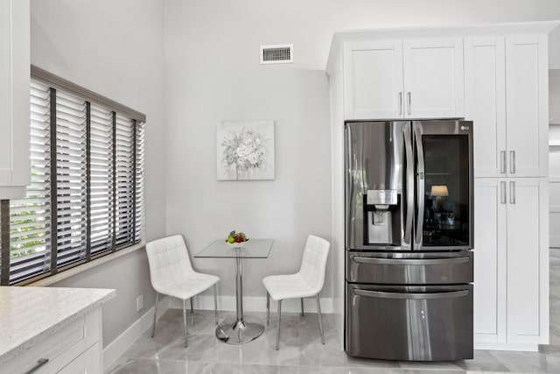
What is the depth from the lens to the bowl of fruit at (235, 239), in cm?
249.8
